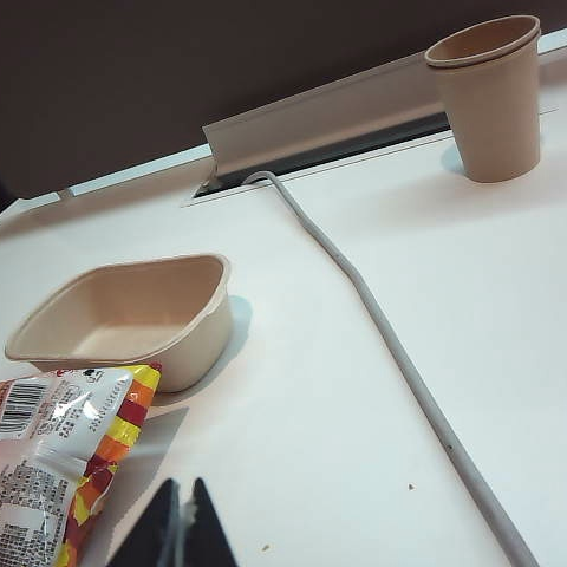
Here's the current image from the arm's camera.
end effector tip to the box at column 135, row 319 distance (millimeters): 363
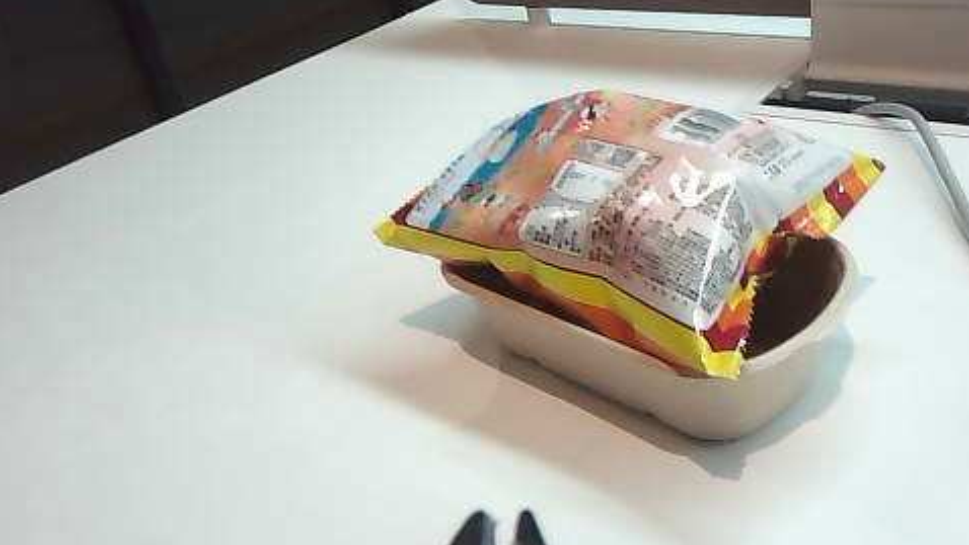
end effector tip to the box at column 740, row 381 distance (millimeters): 247
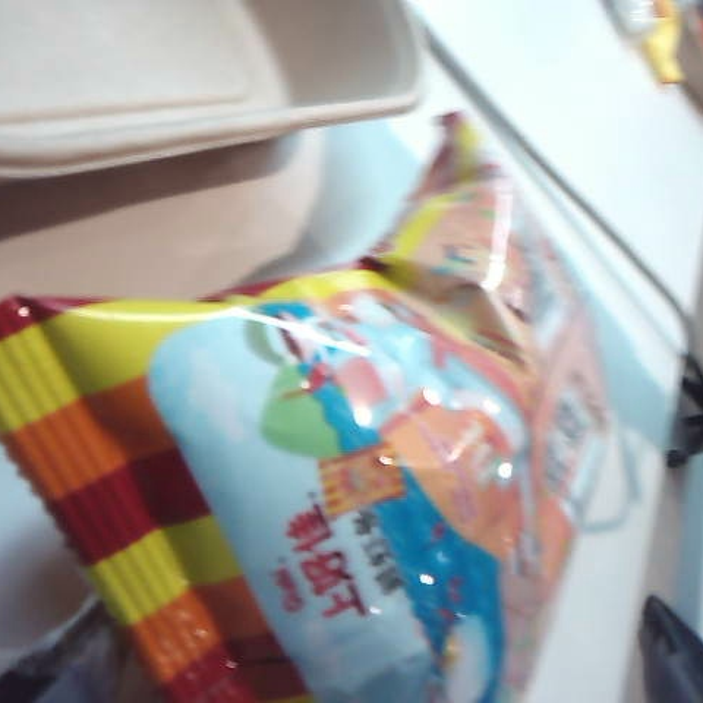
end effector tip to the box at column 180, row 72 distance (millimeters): 172
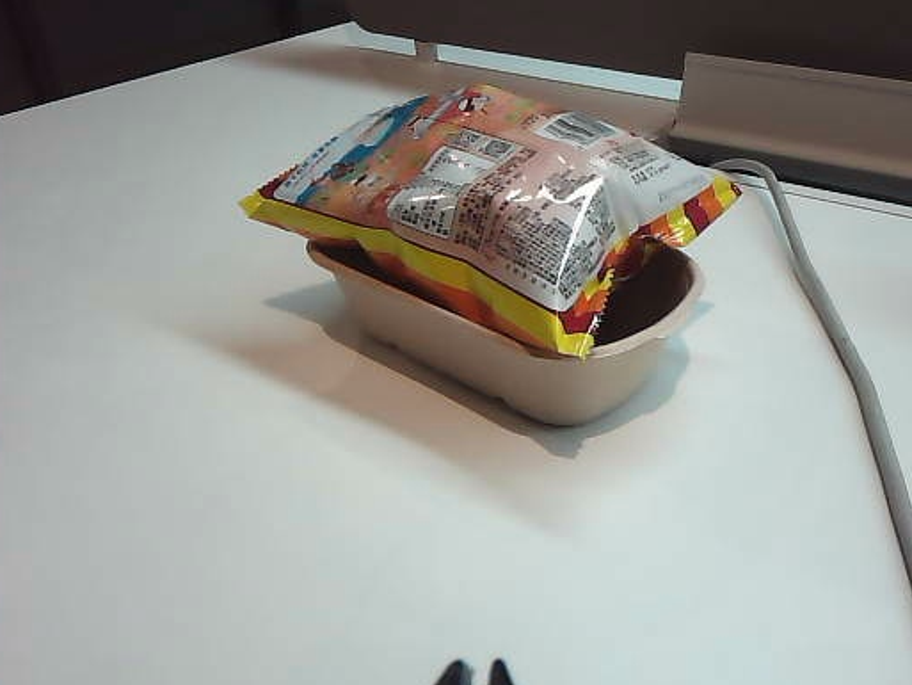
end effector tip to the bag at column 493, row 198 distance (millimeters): 242
